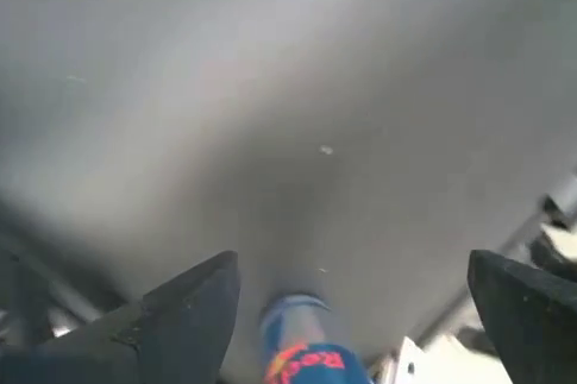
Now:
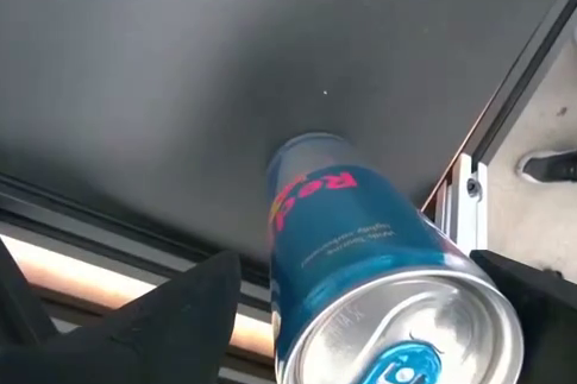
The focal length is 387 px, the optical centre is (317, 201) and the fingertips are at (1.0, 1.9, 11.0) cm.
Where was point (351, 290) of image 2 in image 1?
out of view
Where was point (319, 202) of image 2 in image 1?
[318, 375]
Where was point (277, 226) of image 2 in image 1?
out of view
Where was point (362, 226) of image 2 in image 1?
out of view
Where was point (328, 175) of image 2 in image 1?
[324, 351]
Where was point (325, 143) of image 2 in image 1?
[317, 311]
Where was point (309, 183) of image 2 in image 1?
[310, 354]
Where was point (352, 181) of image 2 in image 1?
[341, 362]
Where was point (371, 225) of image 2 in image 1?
out of view
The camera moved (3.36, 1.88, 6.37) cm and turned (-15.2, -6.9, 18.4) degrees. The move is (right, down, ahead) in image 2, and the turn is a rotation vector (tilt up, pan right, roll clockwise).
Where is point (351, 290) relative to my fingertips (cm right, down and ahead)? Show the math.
Same point in image 1: out of view, so can't triangulate
Depth by eye ~ 7.6 cm
Right of the camera = (x - centre x) * depth / focal length = (351 - 317) * 7.6 / 387 = 0.7 cm
Down from the camera = (y - centre y) * depth / focal length = (290 - 201) * 7.6 / 387 = 1.7 cm
Offset = (right, down, depth) - fingertips = (0.7, 1.7, 7.6) - (1.0, 1.9, 11.0) = (-0.3, -0.2, -3.4) cm
Would the fingertips close on that exact spot? maybe
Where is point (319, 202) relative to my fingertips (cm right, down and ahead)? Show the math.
Same point in image 1: (318, 375)
Lens distortion: small
With the camera's turn undone = (318, 375) rotated by (15.2, 6.9, -18.4) degrees = (398, 250)
Shift in x = 398 - 319 = 79 px
Pixels from centre = 398 - 317 = 81 px
Depth = (focal length * move right - pixels from centre * move ahead) / shift = (387 * 3.36 - 81 * 6.37) / 79 = (1300.32 - 515.97) / 79 = 784.35 / 79 = 9.9 cm
Right of the camera = (x - centre x) * depth / focal length = (319 - 317) * 9.9 / 387 = 0.1 cm
Down from the camera = (y - centre y) * depth / focal length = (202 - 201) * 9.9 / 387 = 0.0 cm
Offset = (right, down, depth) - fingertips = (0.1, 0.0, 9.9) - (1.0, 1.9, 11.0) = (-0.9, -1.9, -1.1) cm
Would the fingertips close on that exact spot? no
